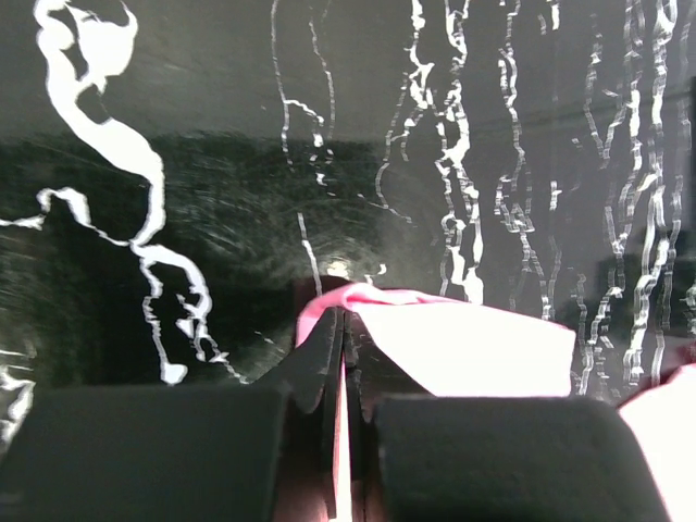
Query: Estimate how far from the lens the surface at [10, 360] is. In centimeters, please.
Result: 11.1 cm
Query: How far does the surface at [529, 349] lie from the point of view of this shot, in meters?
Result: 0.232 m
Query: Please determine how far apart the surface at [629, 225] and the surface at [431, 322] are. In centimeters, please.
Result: 19.4 cm
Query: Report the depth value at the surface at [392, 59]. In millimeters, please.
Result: 166 mm
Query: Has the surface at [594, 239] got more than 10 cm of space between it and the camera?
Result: yep
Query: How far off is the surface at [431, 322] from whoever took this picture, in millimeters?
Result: 190 mm
